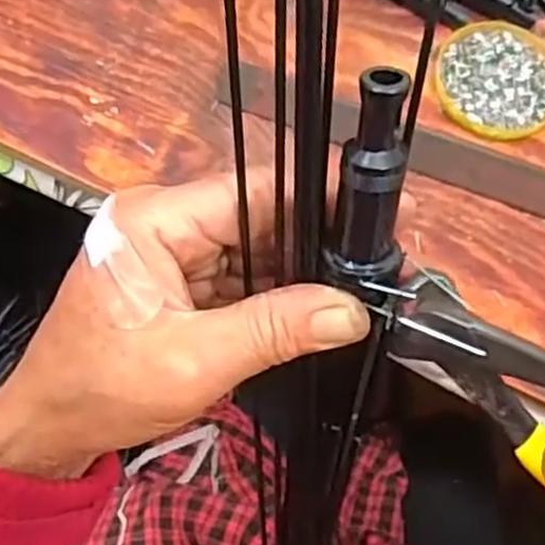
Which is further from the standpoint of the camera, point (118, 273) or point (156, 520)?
point (156, 520)

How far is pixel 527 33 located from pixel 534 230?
0.492 ft

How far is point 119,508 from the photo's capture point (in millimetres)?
559

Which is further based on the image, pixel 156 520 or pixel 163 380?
pixel 156 520

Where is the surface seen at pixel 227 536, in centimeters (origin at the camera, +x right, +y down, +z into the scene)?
(-3.0, 17.5, 50.8)

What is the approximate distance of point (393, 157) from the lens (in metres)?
0.217

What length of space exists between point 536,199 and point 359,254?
0.297 m

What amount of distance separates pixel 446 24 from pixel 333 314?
36.5 centimetres

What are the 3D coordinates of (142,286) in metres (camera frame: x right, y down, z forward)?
(-0.041, 0.004, 0.237)

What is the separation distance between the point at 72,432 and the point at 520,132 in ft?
1.239

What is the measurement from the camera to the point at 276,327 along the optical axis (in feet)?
0.793

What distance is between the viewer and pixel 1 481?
0.807 feet

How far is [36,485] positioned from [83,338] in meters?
0.057

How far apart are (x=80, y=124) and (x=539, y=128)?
0.971 feet

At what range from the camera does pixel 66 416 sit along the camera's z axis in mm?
241

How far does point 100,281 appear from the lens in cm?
23.8

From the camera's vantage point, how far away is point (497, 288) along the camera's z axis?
0.474 meters

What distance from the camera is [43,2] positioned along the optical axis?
1.674ft

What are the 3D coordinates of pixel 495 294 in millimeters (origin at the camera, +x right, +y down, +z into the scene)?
(133, 13, 473)

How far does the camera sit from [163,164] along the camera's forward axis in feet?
1.573
